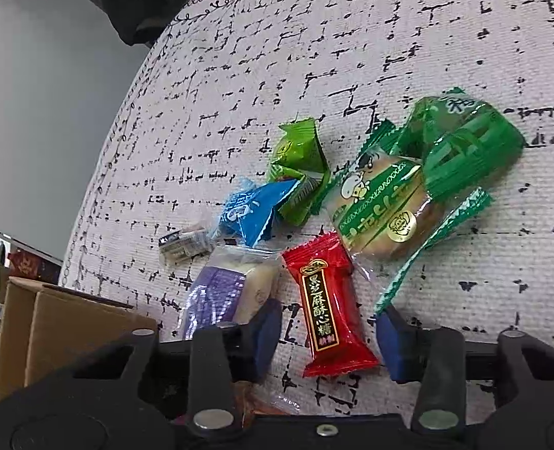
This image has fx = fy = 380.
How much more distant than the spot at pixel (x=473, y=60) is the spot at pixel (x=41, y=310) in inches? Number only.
1.4
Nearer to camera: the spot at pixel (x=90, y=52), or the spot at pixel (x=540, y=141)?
spot at pixel (x=540, y=141)
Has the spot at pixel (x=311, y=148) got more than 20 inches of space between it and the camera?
No.
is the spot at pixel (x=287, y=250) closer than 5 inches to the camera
No.
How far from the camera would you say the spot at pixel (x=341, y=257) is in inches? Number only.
7.1
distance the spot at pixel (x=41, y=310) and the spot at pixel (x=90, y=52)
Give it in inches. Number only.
57.0
